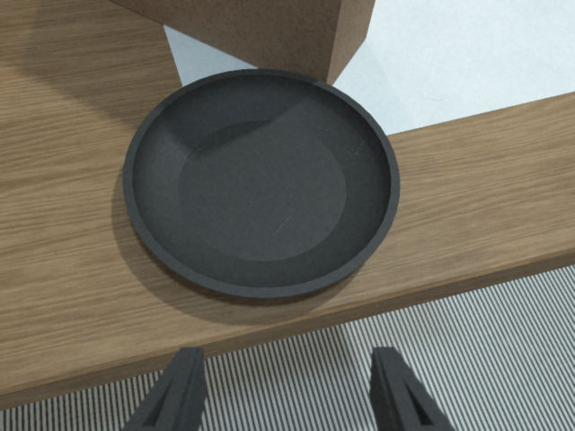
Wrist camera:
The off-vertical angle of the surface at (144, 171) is 48°.
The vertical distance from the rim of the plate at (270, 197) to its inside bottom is 1.6 cm.
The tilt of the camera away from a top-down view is 30°.
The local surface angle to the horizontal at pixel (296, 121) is 19°.
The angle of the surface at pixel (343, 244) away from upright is 65°.
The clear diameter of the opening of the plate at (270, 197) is 13.5 cm.
